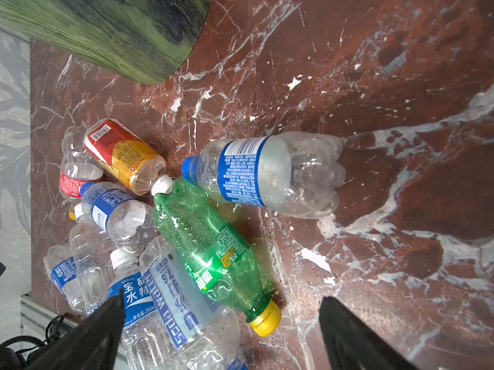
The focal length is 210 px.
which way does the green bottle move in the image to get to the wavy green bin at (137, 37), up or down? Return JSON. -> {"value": "up"}
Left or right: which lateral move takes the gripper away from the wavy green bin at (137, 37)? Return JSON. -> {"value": "right"}
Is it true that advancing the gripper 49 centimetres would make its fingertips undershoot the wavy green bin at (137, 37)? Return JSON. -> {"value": false}
